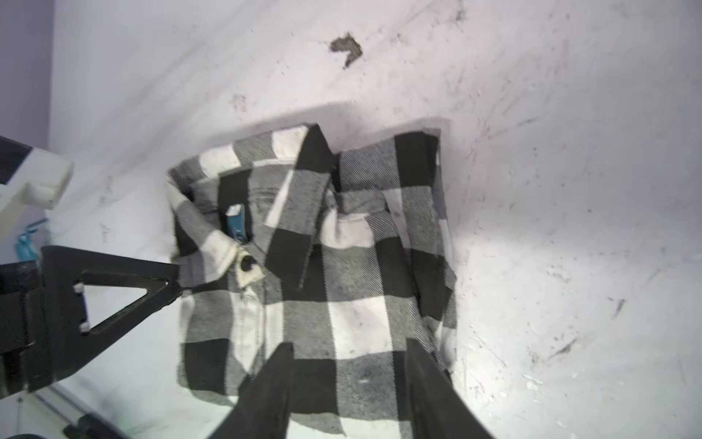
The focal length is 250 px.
Query: Euclidean distance, fingertips → the black-and-white check shirt located at (347, 287)? Give it in cm.
Result: Something like 6.3 cm.
